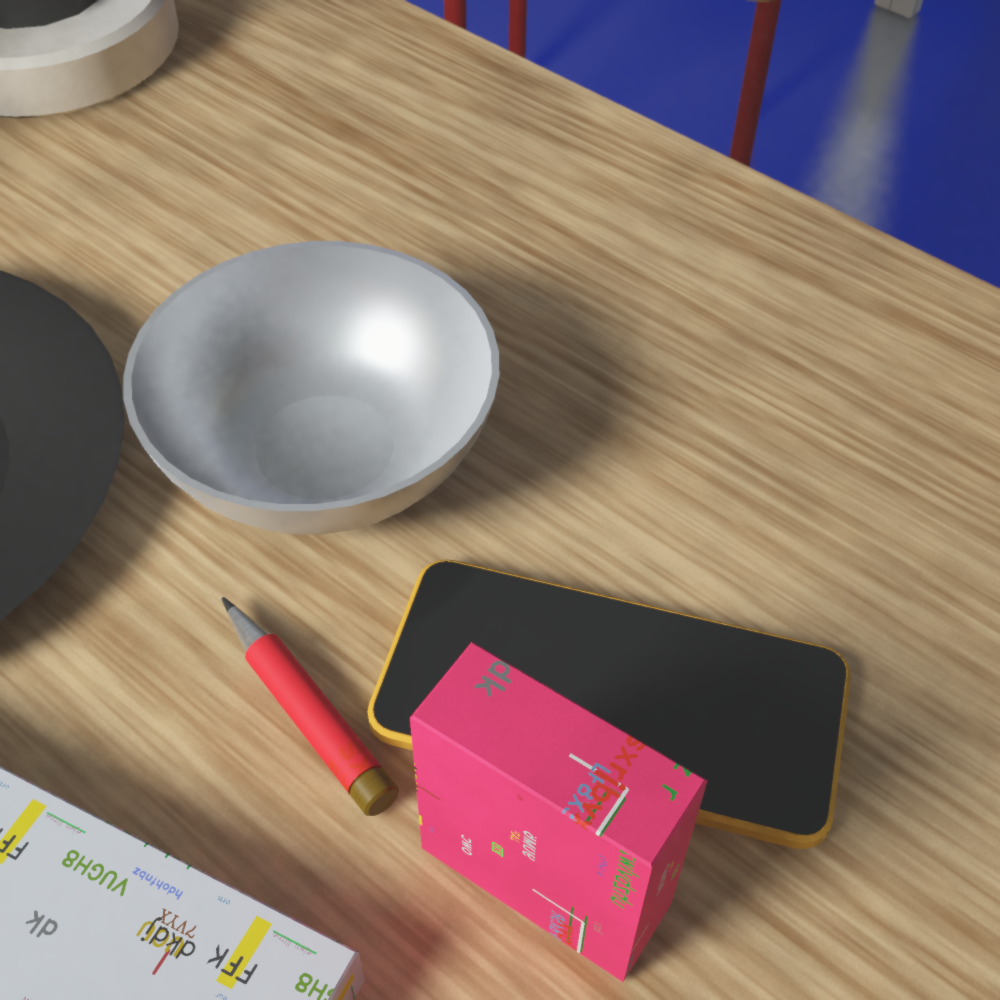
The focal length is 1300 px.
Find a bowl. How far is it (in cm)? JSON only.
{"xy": [312, 385], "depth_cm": 55.1}
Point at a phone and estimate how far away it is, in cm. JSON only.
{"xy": [646, 686], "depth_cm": 45.8}
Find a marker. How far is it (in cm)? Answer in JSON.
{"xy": [314, 715], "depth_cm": 44.3}
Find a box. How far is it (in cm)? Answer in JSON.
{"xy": [551, 808], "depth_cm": 34.4}
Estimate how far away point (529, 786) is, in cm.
34.6
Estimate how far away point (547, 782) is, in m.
0.347
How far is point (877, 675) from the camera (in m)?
0.471
